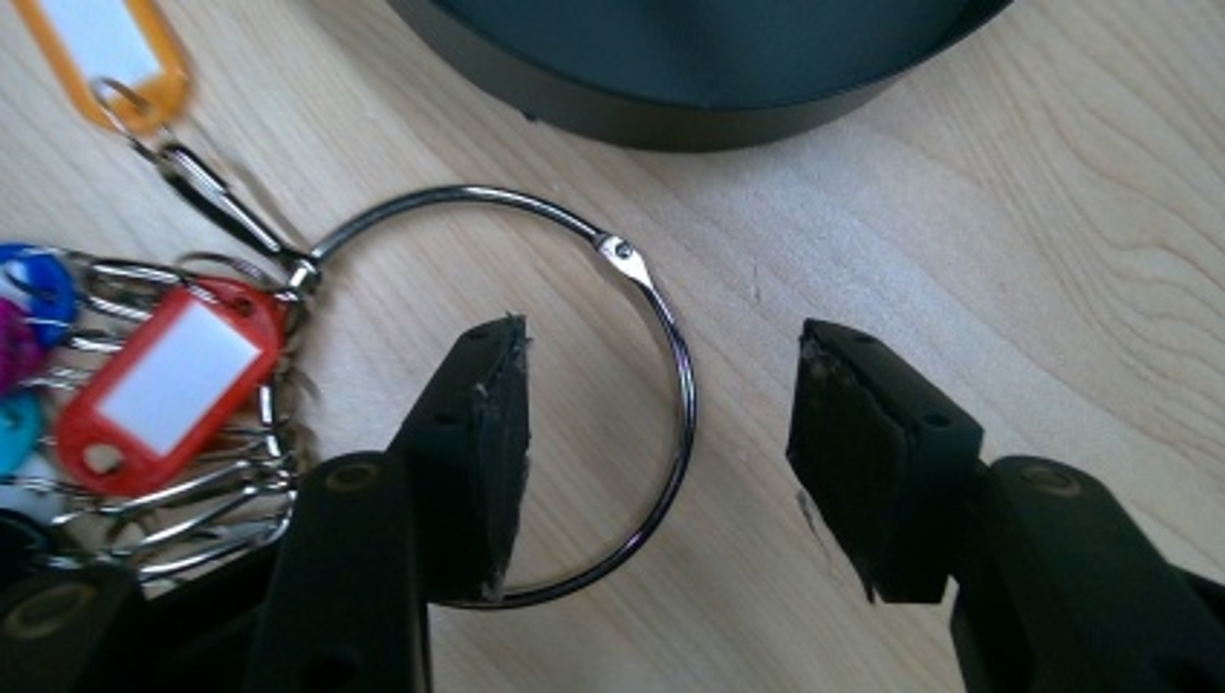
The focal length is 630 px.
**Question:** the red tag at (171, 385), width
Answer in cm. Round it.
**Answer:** approx. 2 centimeters

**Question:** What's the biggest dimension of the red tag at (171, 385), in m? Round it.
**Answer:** approx. 0.05 meters

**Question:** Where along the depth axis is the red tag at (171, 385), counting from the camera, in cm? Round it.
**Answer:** approx. 11 centimeters

